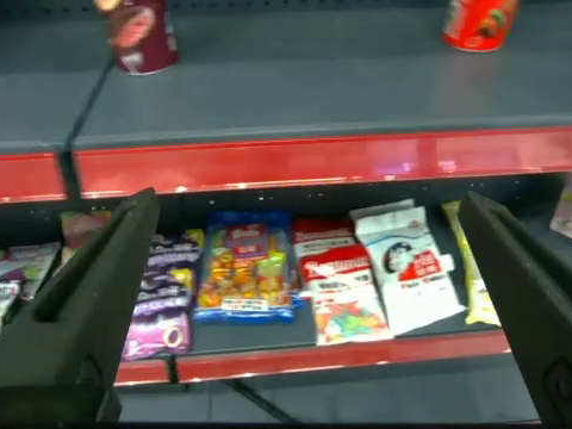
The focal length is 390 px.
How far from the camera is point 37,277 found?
2.331ft

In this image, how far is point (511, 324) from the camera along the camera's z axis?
0.327ft

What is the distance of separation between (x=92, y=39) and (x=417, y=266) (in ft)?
1.95

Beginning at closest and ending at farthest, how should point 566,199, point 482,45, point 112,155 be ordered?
point 112,155, point 482,45, point 566,199

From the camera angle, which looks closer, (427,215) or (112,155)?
(112,155)

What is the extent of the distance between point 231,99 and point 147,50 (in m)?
0.11

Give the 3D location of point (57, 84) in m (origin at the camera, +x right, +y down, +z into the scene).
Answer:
(-0.235, -0.134, 0.401)

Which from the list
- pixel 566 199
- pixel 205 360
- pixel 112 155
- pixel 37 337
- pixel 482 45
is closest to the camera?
pixel 37 337

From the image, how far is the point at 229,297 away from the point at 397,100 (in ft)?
1.38

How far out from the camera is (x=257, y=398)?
936 mm

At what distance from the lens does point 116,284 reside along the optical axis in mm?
92

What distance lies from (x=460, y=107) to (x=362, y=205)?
463 millimetres

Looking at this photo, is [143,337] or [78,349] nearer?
[78,349]

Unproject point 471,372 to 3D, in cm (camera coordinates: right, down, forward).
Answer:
(47.2, 40.2, 98.4)

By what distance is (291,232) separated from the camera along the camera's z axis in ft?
2.51

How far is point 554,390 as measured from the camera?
8.3 cm

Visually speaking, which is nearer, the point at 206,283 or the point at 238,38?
the point at 238,38

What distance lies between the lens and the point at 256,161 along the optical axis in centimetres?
33.0

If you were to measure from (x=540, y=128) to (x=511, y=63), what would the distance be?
120 mm

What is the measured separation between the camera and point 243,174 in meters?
0.33

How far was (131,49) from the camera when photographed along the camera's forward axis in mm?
392

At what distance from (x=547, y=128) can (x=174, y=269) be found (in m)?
0.59

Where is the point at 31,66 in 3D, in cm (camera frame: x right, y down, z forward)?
(-28.3, -16.5, 43.2)
